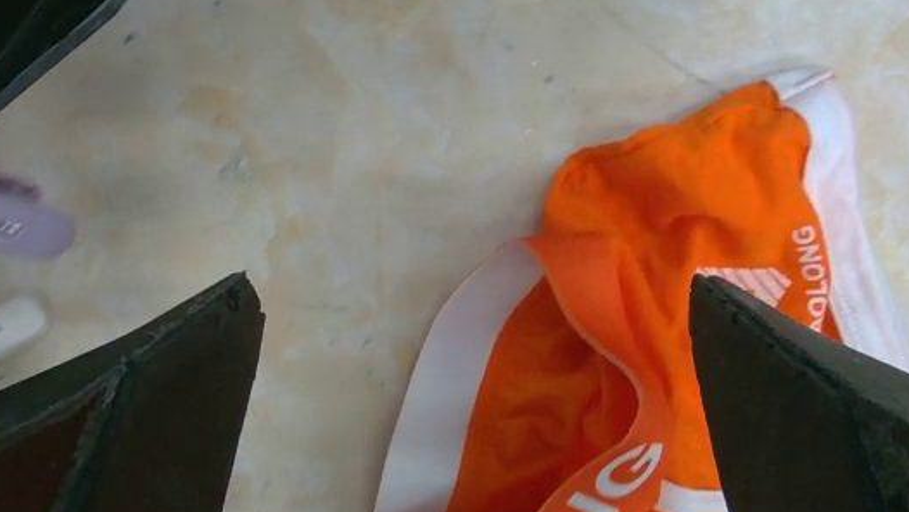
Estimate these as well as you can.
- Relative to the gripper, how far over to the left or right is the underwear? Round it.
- 0.02 m to the right
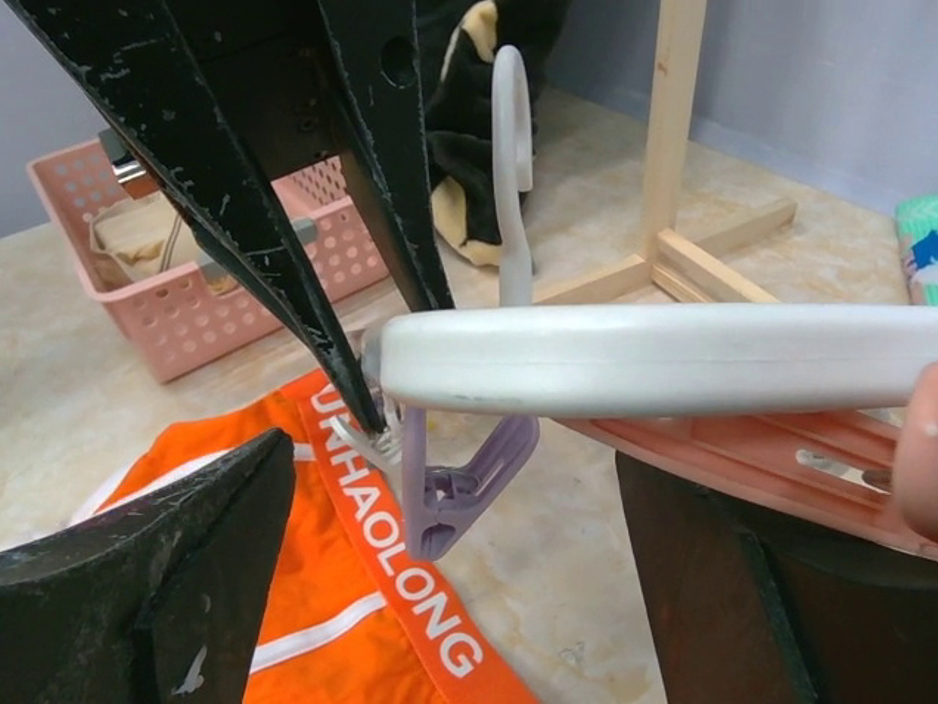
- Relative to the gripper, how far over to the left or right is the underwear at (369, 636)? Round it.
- 0.04 m to the left
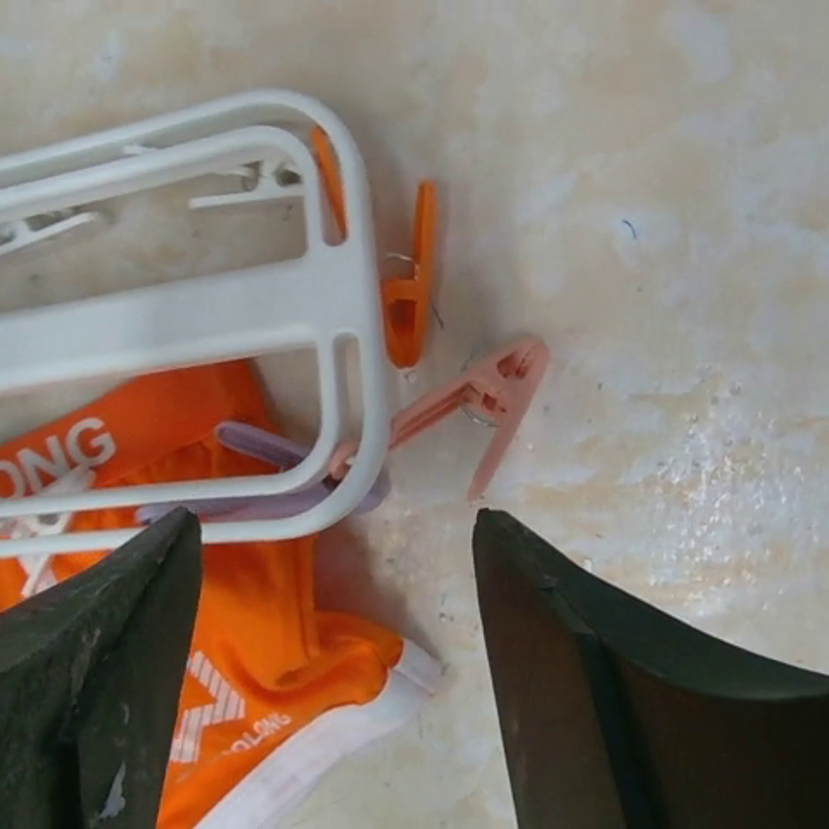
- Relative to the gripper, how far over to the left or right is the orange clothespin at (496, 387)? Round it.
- 0.05 m to the right
